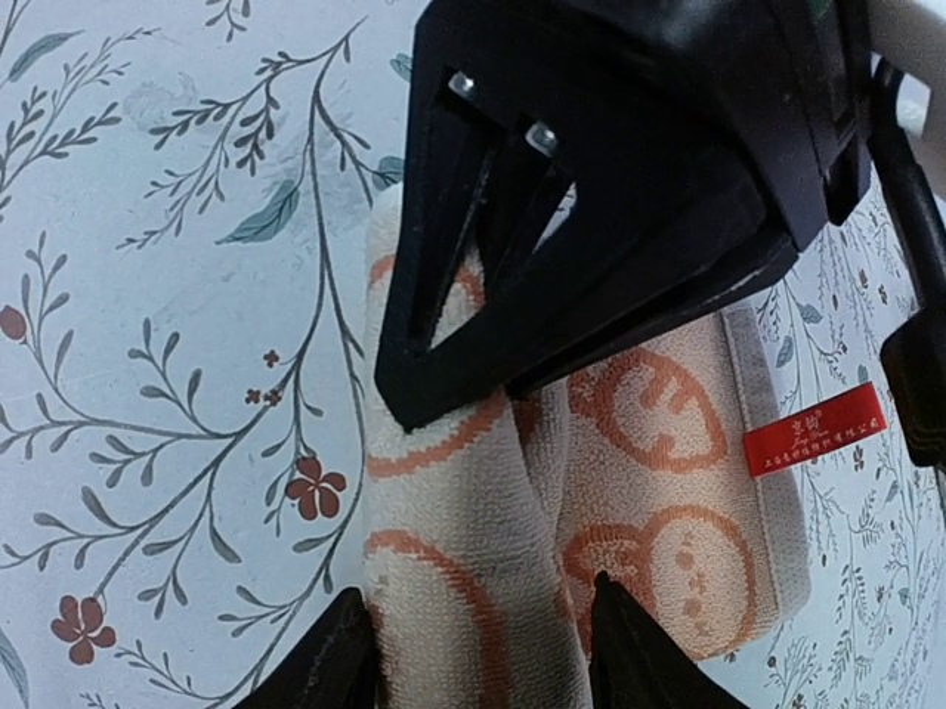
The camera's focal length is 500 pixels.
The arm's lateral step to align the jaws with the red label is 9.5 cm to the right.
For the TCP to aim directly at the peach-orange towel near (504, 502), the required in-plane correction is 0.4 cm to the right and 2.3 cm up.
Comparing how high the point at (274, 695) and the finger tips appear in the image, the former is lower.
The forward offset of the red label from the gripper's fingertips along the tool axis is 2.4 cm.
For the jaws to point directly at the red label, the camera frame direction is up.
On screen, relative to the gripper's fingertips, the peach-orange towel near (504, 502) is higher.
